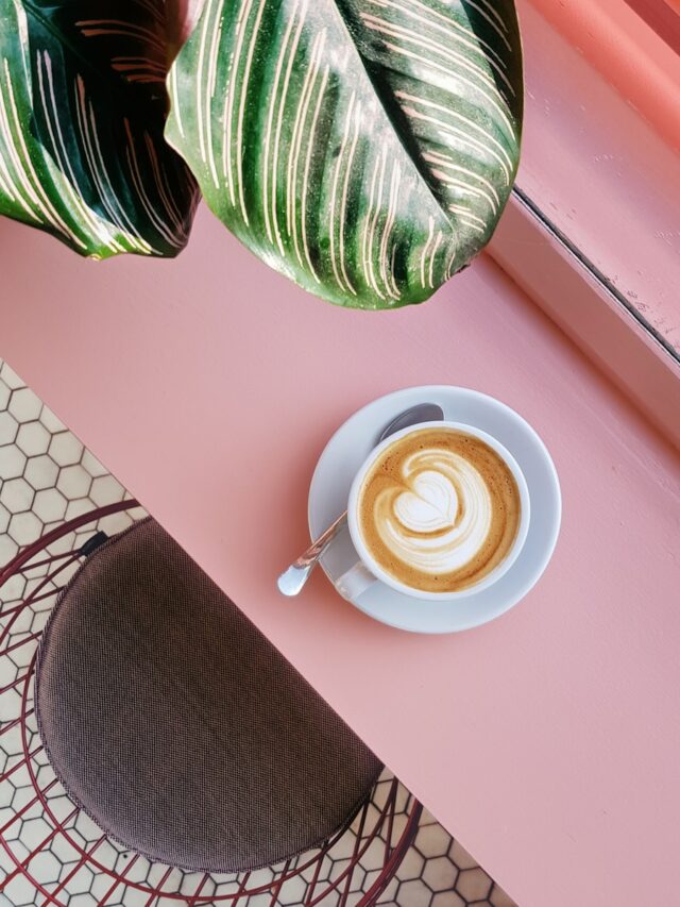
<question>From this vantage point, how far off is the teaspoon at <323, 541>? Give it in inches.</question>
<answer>29.3</answer>
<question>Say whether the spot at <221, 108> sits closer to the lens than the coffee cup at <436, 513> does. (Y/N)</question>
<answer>Y.</answer>
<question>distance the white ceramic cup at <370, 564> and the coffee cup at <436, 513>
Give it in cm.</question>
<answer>4.7</answer>
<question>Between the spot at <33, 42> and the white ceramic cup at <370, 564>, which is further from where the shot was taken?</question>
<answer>white ceramic cup at <370, 564></answer>
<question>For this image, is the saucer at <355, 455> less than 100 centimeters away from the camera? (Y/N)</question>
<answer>Y.</answer>
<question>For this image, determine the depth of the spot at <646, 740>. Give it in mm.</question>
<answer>763</answer>
